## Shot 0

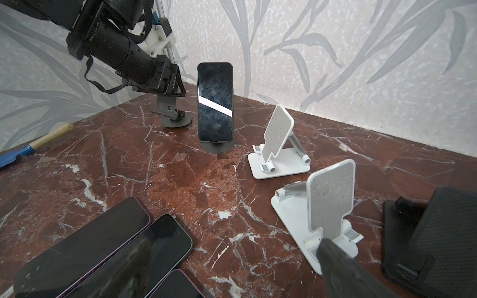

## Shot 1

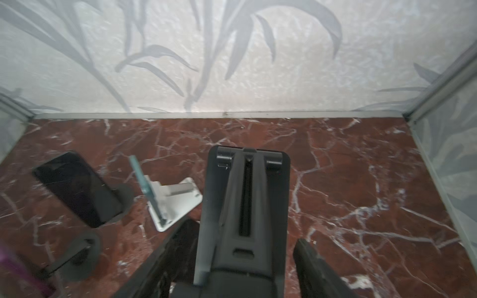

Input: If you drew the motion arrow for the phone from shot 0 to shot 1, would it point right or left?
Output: left
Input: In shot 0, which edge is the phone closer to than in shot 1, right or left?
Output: right
